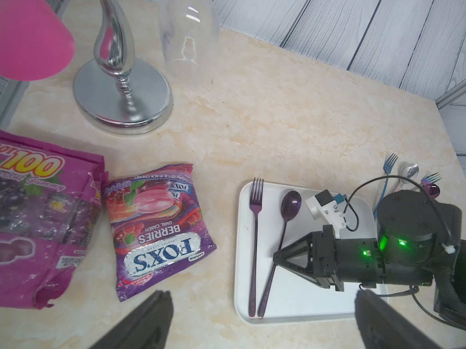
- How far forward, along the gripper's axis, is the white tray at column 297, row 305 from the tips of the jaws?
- 14.1 cm along the approach axis.
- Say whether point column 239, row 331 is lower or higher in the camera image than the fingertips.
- Point column 239, row 331 is lower in the camera image.
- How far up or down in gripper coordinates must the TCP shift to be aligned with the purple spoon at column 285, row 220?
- You'd move 13.1 cm down.
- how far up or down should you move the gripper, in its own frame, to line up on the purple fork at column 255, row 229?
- Move 13.0 cm down.
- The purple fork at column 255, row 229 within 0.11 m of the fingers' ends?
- No
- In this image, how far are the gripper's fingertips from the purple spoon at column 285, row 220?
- Looks like 27.1 cm.
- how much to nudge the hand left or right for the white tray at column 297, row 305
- My estimate is 6.8 cm right.
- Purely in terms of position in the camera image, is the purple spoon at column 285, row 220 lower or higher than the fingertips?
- The purple spoon at column 285, row 220 is higher in the camera image.
